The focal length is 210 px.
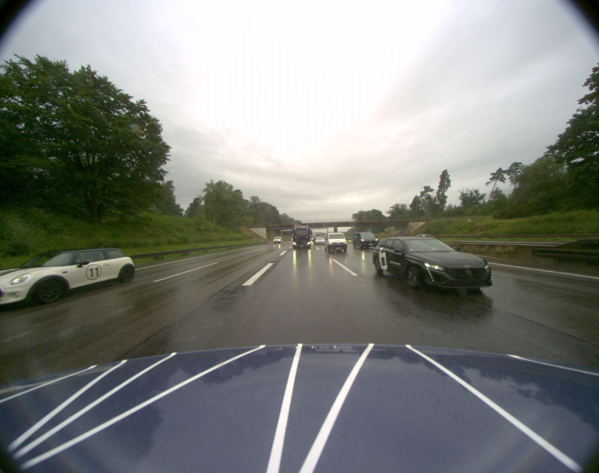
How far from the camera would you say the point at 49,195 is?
19.7 m

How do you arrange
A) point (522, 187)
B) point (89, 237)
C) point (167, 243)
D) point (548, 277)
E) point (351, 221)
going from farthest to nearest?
1. point (351, 221)
2. point (522, 187)
3. point (167, 243)
4. point (89, 237)
5. point (548, 277)

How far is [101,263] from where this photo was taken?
7.34 meters

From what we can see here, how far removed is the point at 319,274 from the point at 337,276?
2.73 ft

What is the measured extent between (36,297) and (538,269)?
1751cm

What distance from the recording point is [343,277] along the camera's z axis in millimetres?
8386

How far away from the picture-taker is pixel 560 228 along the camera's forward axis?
96.8 feet

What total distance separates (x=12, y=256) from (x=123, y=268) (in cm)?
804

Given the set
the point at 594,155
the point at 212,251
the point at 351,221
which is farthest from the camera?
the point at 351,221

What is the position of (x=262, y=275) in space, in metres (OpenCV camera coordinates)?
(-1.70, 1.63, 9.43)

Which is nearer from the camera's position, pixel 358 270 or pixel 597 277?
pixel 597 277

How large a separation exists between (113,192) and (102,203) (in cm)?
522

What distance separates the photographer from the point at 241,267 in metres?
12.2

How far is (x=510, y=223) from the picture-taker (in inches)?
1519

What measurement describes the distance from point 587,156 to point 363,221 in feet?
149

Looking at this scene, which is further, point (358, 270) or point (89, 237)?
point (89, 237)

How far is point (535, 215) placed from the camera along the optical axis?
3445cm

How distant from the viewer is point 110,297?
259 inches

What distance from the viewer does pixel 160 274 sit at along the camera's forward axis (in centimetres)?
1052

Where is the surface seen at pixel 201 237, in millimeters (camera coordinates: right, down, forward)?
(-14318, -155, 30374)

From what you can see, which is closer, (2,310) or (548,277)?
(2,310)

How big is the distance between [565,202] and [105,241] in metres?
67.6

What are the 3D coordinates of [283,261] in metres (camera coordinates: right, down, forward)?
(-1.19, 1.58, 14.97)
